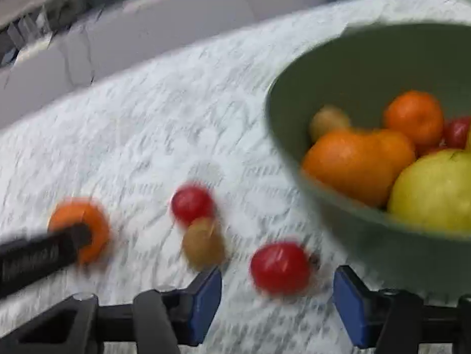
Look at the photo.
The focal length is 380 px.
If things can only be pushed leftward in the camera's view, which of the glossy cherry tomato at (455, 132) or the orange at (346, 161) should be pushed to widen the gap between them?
The orange.
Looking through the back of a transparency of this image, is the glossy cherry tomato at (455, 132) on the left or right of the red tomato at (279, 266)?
Left.
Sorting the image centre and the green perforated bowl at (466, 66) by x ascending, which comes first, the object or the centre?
The centre.
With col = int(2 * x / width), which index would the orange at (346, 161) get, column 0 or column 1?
Column 1.
